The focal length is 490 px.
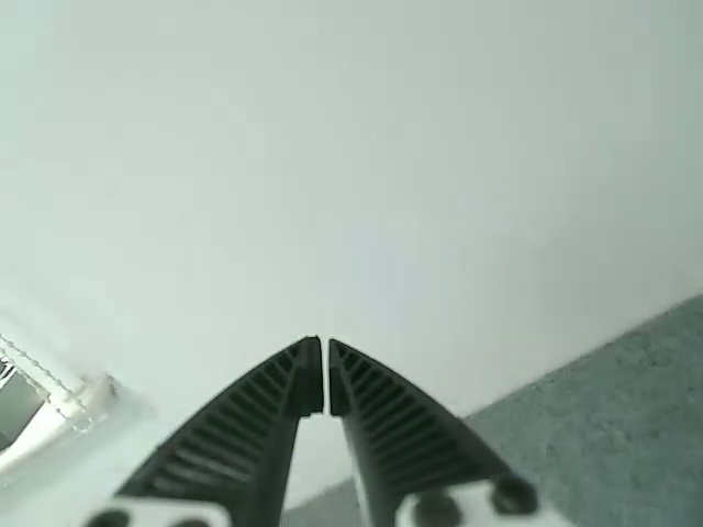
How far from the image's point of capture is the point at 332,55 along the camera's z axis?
0.38 meters

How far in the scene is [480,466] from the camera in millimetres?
86

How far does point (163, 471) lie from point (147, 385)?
0.46 meters

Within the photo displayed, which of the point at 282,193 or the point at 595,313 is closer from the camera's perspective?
the point at 282,193

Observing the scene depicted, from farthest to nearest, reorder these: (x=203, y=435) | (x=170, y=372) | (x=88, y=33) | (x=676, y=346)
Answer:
(x=170, y=372) > (x=676, y=346) > (x=88, y=33) > (x=203, y=435)

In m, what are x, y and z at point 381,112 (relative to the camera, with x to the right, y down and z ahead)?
(0.026, -0.123, 0.401)

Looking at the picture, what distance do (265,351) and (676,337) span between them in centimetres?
38.2

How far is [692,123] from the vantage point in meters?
0.41

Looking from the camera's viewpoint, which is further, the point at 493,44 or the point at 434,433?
the point at 493,44

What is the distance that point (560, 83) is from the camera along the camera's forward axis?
401 mm

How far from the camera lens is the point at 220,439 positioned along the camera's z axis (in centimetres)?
9.2

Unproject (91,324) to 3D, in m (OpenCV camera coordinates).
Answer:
(-0.245, 0.057, 0.474)

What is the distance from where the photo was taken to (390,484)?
0.275 feet

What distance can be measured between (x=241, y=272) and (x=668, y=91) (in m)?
0.39

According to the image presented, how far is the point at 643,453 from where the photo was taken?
1.286ft

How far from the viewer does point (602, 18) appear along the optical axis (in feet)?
1.26

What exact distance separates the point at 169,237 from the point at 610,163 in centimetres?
38.9

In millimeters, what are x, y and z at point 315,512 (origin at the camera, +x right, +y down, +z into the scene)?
(-38, 280, 563)

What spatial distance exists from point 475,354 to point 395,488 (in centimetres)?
44.5

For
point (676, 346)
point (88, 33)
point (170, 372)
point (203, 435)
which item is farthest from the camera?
point (170, 372)

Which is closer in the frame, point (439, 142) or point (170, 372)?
point (439, 142)

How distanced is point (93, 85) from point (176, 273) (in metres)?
0.17

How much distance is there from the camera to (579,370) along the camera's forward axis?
0.49m
